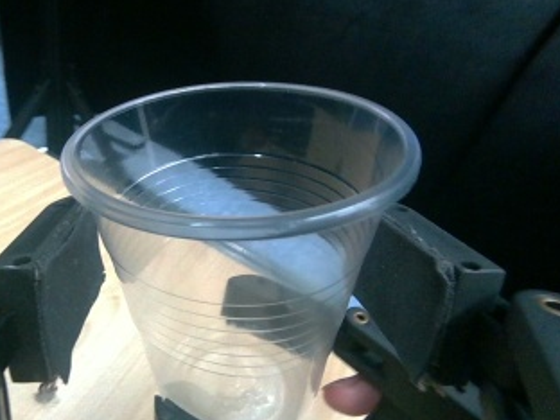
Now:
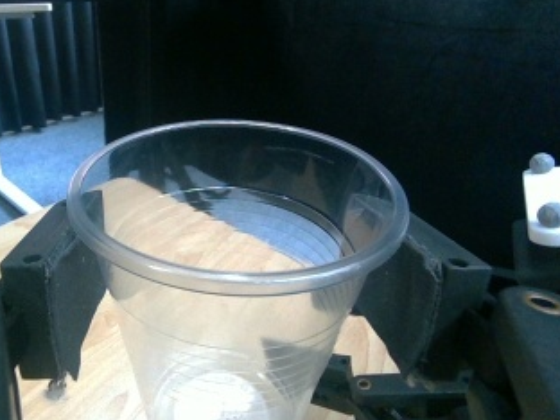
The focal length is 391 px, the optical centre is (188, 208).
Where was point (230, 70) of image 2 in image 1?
[148, 13]
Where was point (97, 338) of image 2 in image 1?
out of view
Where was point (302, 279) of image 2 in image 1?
moved
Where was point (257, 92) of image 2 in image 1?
[176, 40]
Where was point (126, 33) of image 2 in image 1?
out of view
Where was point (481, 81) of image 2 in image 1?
[389, 53]
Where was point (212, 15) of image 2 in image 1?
out of view
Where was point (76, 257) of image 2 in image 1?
on the gripper
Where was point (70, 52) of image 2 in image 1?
out of view
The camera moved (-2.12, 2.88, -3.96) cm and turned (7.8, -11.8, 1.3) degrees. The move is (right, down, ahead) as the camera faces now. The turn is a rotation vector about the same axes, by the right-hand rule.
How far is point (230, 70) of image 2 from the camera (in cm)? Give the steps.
In image 1: (148, 13)
Lens distortion: small
Without the rotation = (148, 13) rotated by (-7.8, 11.8, -1.3) degrees = (225, 76)
Shift in y = 76 − 70 = 6 px, too small to triangulate
Depth by eye ≈ 131.4 cm
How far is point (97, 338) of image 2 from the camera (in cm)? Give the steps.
In image 1: out of view, so can't triangulate
Depth by eye ≈ 30.6 cm
